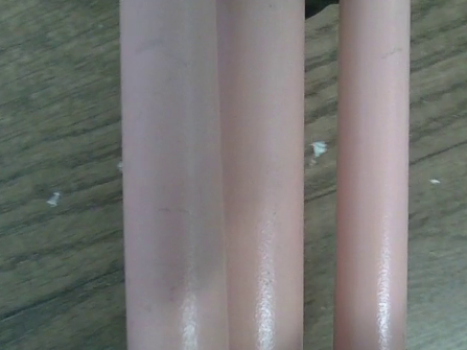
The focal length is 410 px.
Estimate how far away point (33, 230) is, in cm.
14.1
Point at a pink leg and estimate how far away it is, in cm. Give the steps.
Position in the image: (373, 162)
Edge pixels: (338, 218), (407, 220)
Apparent size = √((407 − 338)² + (220 − 218)²) = 69 px
Real size ≈ 1.2 cm
Depth = focal length × real size ÷ apparent size = 410 × 1.2 ÷ 69 = 7.1 cm
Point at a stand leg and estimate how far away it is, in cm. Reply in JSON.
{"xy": [261, 2], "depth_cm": 6.3}
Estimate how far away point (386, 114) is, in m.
0.068
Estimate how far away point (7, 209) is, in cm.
14.1
